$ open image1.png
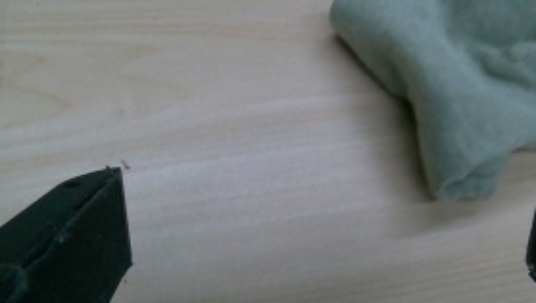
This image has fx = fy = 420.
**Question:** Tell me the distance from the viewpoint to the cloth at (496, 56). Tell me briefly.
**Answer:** 14.0 cm.

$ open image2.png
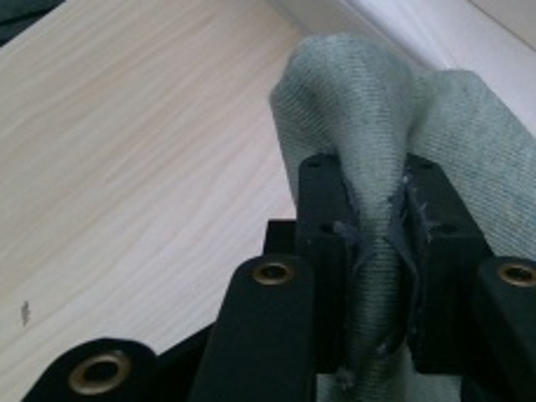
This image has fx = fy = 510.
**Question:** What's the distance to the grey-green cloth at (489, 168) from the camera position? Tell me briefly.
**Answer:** Somewhere near 10.9 cm.

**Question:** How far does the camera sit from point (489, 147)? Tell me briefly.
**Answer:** Somewhere near 11.1 cm.

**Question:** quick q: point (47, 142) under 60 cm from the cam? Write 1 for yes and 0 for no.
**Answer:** 1

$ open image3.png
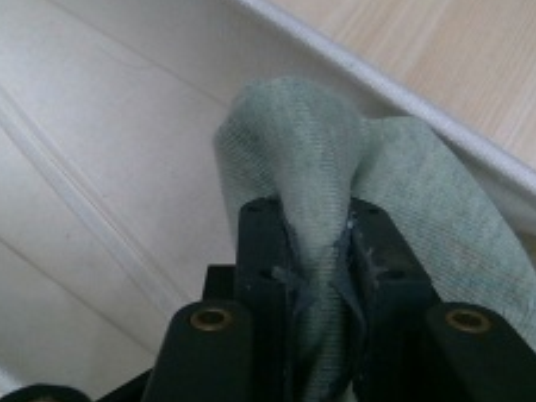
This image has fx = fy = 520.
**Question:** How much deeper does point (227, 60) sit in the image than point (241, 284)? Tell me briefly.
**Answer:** Just about 8.5 cm.

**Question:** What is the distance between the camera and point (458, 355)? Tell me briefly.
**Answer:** Maybe 6.5 cm.

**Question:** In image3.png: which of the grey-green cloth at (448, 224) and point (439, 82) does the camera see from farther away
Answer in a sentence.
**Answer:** The more distant is point (439, 82).

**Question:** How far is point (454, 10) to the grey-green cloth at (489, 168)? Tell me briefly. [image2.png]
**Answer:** Just about 28.1 cm.

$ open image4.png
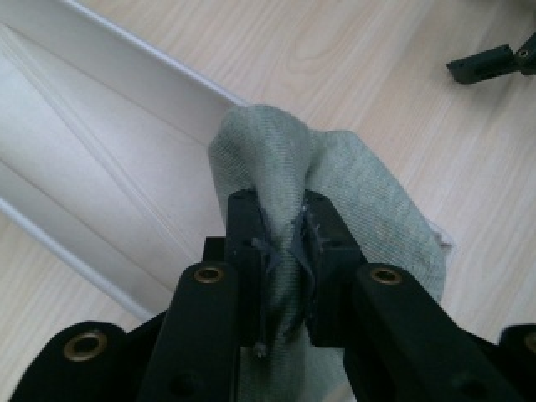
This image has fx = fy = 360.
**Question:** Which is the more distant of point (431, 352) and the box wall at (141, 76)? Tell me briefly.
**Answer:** Probably the box wall at (141, 76).

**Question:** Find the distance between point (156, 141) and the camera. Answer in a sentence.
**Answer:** It's roughly 26.6 cm from the lens.

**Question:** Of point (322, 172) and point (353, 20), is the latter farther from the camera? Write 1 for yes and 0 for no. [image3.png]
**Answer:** 1

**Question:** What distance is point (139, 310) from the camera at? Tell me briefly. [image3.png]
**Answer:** 20.3 cm, roughly.

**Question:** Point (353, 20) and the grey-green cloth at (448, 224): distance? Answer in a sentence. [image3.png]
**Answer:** The distance is about 14.6 cm.

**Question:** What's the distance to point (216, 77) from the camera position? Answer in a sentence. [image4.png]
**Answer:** It's roughly 29.1 cm from the lens.

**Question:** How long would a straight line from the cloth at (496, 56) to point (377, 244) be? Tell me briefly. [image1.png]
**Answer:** Somewhere around 7.6 cm.

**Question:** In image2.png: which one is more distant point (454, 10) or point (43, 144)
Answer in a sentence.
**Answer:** That would be point (43, 144).

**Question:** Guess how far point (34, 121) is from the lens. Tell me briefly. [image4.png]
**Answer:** Approximately 26.7 cm.

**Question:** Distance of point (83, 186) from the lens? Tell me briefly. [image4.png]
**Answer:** Somewhere near 25.5 cm.

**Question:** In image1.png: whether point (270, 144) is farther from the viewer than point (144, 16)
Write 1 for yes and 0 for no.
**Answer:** 0

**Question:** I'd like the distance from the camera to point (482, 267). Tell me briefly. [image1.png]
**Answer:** Roughly 13.2 cm.

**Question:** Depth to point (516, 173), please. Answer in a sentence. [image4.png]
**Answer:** The camera is 27.6 cm from point (516, 173).

